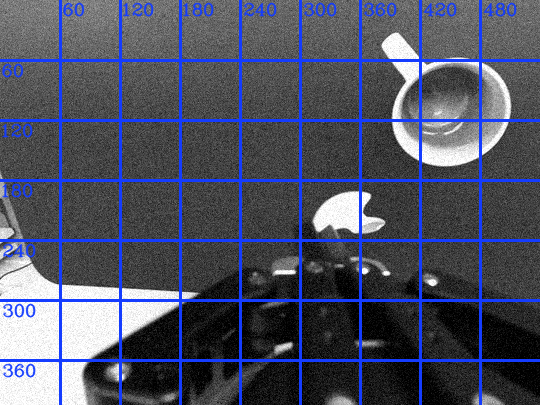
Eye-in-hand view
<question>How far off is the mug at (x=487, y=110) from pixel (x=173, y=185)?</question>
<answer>Roughly 39.6 centimeters</answer>
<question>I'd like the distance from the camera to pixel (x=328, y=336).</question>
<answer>Roughly 9.0 centimeters</answer>
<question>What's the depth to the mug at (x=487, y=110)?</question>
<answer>Roughly 36.5 centimeters</answer>
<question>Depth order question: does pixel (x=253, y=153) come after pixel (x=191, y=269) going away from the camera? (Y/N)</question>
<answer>N</answer>
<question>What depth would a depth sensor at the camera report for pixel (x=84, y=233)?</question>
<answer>Roughly 66.8 centimeters</answer>
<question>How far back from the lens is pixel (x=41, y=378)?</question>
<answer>Roughly 115.3 centimeters</answer>
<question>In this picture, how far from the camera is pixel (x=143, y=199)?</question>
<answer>Roughly 61.2 centimeters</answer>
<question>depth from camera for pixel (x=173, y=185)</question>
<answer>Roughly 58.7 centimeters</answer>
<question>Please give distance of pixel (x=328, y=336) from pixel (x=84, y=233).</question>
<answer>Roughly 66.1 centimeters</answer>
